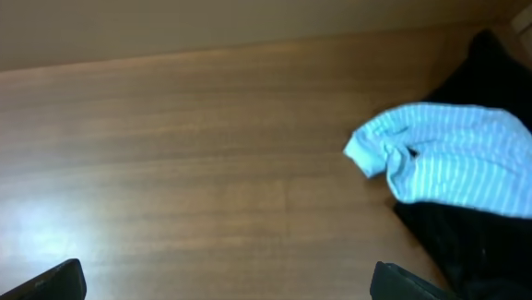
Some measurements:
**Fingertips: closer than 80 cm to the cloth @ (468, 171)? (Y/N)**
Y

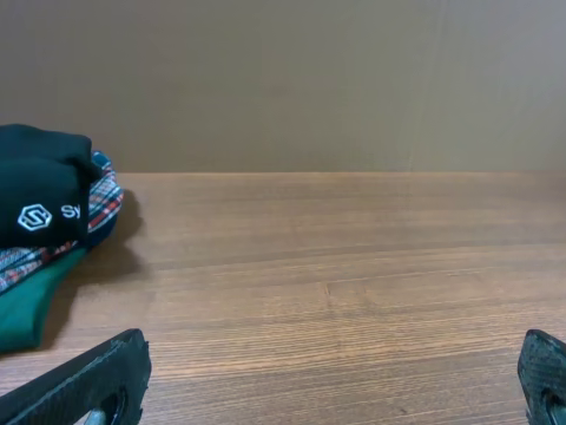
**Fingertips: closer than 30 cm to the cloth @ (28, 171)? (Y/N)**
N

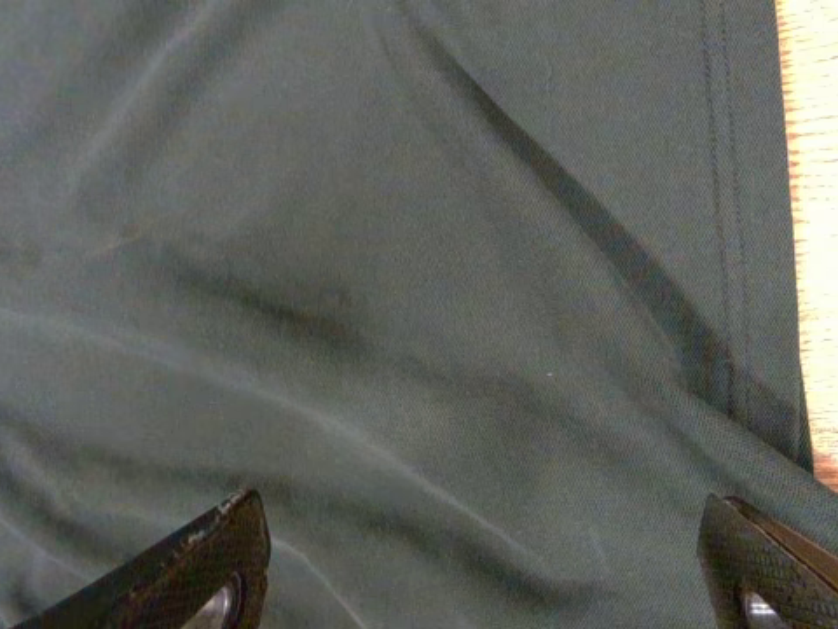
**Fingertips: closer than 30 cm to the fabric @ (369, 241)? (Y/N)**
Y

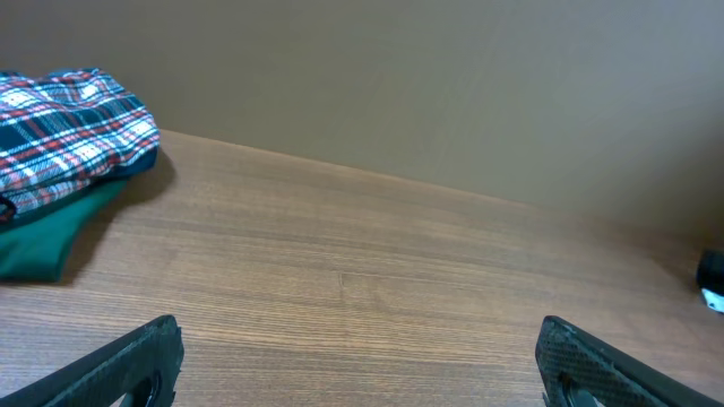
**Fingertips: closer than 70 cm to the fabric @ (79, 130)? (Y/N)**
Y

